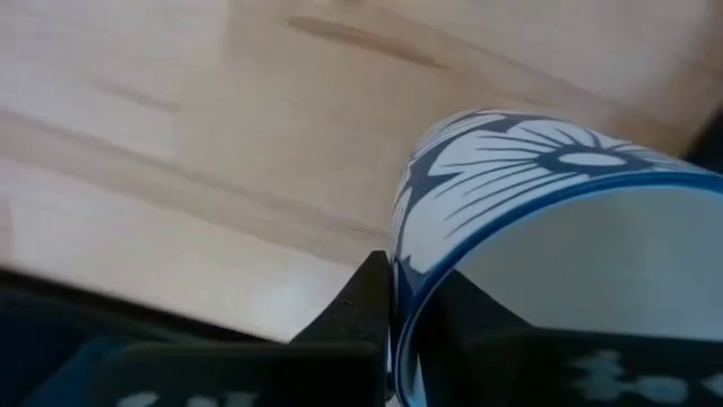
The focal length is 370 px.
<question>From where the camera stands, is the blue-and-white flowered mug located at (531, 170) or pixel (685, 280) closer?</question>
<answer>In the comparison between the blue-and-white flowered mug located at (531, 170) and pixel (685, 280), the closer to the camera is the blue-and-white flowered mug located at (531, 170).</answer>
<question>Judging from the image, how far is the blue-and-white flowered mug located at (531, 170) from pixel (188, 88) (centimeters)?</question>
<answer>The distance from the blue-and-white flowered mug located at (531, 170) to pixel (188, 88) is 14.2 cm.</answer>
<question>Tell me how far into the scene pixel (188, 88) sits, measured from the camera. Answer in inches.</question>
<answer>The depth of pixel (188, 88) is 6.2 in.</answer>
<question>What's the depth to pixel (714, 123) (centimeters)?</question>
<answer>Seen from the camera, pixel (714, 123) lies at a depth of 15.3 cm.</answer>
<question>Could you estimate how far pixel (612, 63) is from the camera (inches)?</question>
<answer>Pixel (612, 63) sits 5.8 in from the camera.</answer>
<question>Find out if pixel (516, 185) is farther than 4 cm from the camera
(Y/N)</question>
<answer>Y.</answer>
